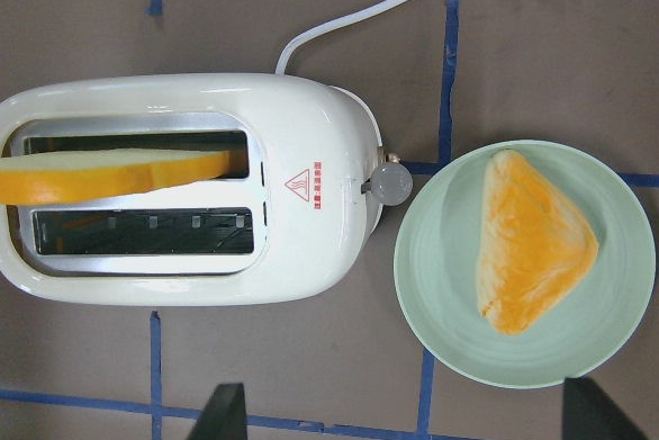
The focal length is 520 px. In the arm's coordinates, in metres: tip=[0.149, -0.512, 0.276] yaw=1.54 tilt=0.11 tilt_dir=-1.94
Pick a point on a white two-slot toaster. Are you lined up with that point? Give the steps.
White two-slot toaster: pixel (273, 231)
Spot straight below the gripper: (411, 248)
Offset right in the image: about -0.072 m
Offset up in the image: about 0.034 m
Image right, in the arm's axes = (cos(yaw), sin(yaw)) = (cos(1.54), sin(1.54)) = (0.031, 1.000)
Image up, in the arm's axes = (-sin(yaw), cos(yaw)) = (-1.000, 0.031)
Move = offset right * image right + offset up * image up = -0.072 * (0.031, 1.000) + 0.034 * (-1.000, 0.031) = (-0.036, -0.071) m
Target = tip + move = (0.149, -0.512) + (-0.036, -0.071) = (0.113, -0.583) m
Distance to move = sqrt((-0.036)^2 + (-0.071)^2) = 0.080 m
Lined up (within 0.02 m)? 0.080 >= 0.02, so no
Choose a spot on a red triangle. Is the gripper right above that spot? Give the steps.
Red triangle: pixel (298, 185)
Spot straight below the gripper: (411, 248)
Offset right in the image: about -0.057 m
Offset up in the image: about 0.058 m
Image right, in the arm's axes = (cos(yaw), sin(yaw)) = (cos(1.54), sin(1.54)) = (0.031, 1.000)
Image up, in the arm's axes = (-sin(yaw), cos(yaw)) = (-1.000, 0.031)
Move = offset right * image right + offset up * image up = -0.057 * (0.031, 1.000) + 0.058 * (-1.000, 0.031) = (-0.060, -0.055) m
Target = tip + move = (0.149, -0.512) + (-0.060, -0.055) = (0.089, -0.567) m
Distance to move = sqrt((-0.060)^2 + (-0.055)^2) = 0.081 m
Lined up (within 0.02 m)? 0.081 >= 0.02, so no
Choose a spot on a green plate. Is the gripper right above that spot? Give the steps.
Green plate: pixel (580, 332)
Spot straight below the gripper: (411, 248)
Offset right in the image: about 0.134 m
Offset up in the image: about -0.071 m
Image right, in the arm's axes = (cos(yaw), sin(yaw)) = (cos(1.54), sin(1.54)) = (0.031, 1.000)
Image up, in the arm's axes = (-sin(yaw), cos(yaw)) = (-1.000, 0.031)
Move = offset right * image right + offset up * image up = 0.134 * (0.031, 1.000) + (-0.071) * (-1.000, 0.031) = (0.075, 0.132) m
Target = tip + move = (0.149, -0.512) + (0.075, 0.132) = (0.224, -0.380) m
Distance to move = sqrt(0.075^2 + 0.132^2) = 0.152 m
Lined up (within 0.02 m)? 0.152 >= 0.02, so no
